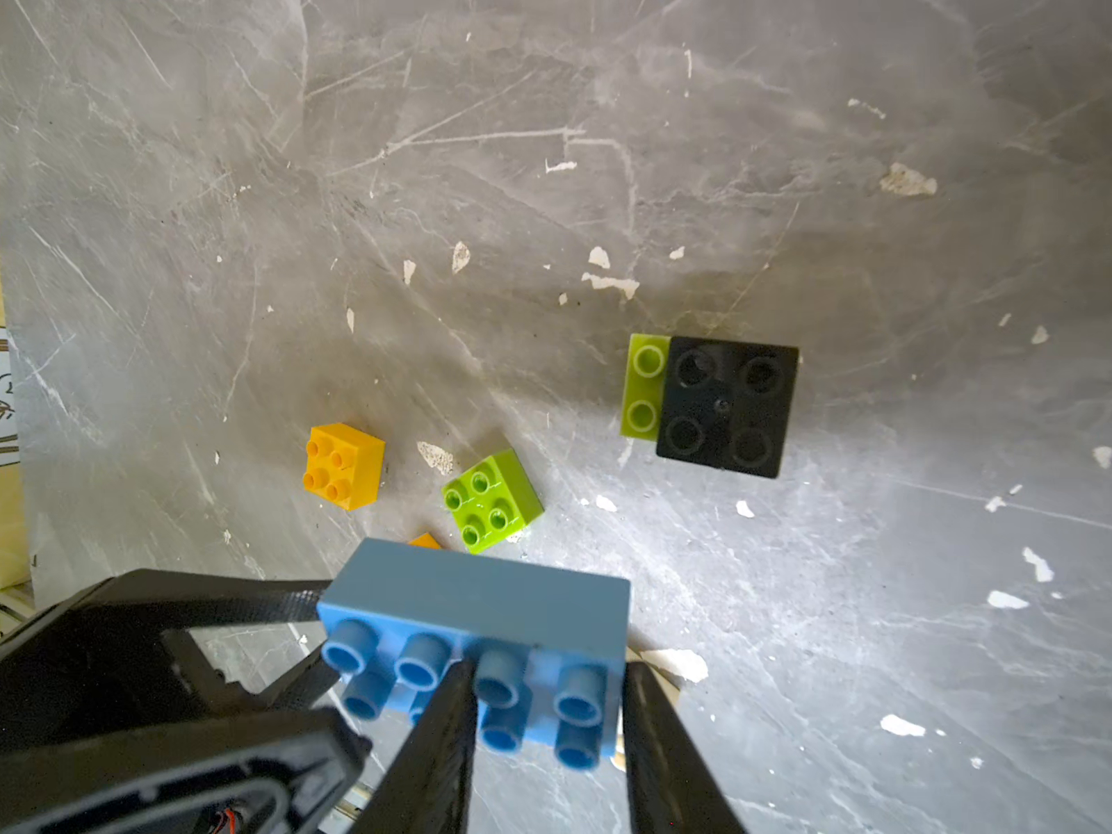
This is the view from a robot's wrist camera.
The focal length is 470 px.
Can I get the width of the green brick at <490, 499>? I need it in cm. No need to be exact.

It measures about 4 cm.

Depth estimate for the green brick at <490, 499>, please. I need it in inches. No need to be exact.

About 8 in.

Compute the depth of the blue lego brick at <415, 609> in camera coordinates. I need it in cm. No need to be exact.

The camera is 10 cm from the blue lego brick at <415, 609>.

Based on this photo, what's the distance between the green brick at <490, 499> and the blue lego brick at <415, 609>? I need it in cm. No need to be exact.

Estimated: 10 cm.

